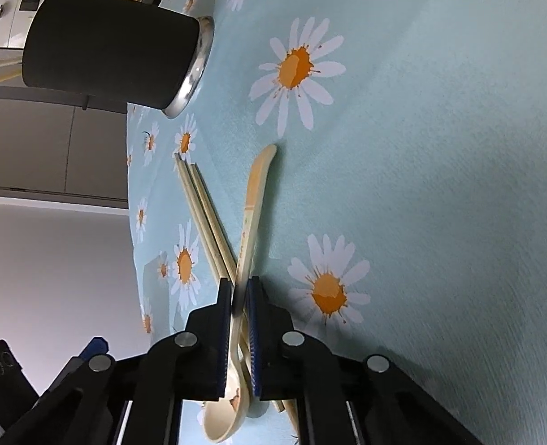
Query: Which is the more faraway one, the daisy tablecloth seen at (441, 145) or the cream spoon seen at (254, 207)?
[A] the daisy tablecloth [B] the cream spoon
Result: [B]
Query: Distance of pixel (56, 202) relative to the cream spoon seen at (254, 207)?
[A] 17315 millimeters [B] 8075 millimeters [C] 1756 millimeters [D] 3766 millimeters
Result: [C]
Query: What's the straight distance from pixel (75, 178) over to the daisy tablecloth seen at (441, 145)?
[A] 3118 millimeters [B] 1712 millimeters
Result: [B]
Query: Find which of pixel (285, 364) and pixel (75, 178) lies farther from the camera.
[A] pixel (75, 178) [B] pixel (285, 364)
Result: [A]
